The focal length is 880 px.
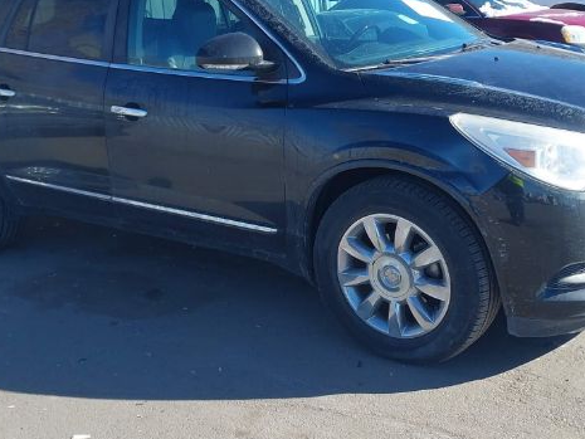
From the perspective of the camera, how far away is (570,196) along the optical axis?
355cm

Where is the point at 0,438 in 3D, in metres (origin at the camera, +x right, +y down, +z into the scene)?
(-1.21, 0.91, 3.71)

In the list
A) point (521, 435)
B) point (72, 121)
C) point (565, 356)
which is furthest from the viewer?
point (72, 121)

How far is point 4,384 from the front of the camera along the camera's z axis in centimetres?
417

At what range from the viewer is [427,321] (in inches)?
156

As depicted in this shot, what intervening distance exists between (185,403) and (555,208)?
179cm

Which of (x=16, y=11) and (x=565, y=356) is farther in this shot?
(x=16, y=11)

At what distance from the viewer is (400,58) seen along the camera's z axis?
446 cm

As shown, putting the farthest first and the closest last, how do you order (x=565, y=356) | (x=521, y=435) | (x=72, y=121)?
(x=72, y=121), (x=565, y=356), (x=521, y=435)

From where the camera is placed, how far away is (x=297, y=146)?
4136mm

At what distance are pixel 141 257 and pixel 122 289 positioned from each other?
1.89 ft

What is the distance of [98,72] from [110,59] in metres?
0.10

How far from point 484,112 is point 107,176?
89.8 inches

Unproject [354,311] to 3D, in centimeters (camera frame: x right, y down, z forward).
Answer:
(29, 43, 417)

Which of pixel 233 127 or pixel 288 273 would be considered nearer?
pixel 233 127

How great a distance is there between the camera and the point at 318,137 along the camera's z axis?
406cm

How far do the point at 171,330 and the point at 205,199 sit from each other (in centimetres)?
71

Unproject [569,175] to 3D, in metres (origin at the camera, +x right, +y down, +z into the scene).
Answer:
(1.14, -0.18, 3.60)

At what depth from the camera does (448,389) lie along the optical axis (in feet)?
12.8

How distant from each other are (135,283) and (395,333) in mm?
1890

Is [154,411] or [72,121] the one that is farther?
[72,121]

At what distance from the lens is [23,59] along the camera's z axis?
5344mm

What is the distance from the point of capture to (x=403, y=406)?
3.77 metres
